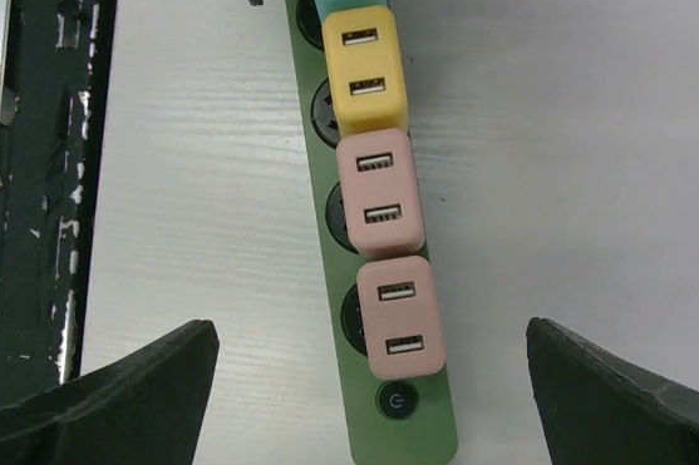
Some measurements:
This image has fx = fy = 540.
Which direction, right or left, takes the gripper farther from the green power strip?
[A] right [B] left
[B] left
To get to the yellow plug, does the green power strip need to travel up or down in the frame?
[A] up [B] down
[A] up
Quick check: if the gripper pushes 5.6 in straight ahead, do the fingertips go beyond the yellow plug?
[A] Yes [B] No
[A] Yes
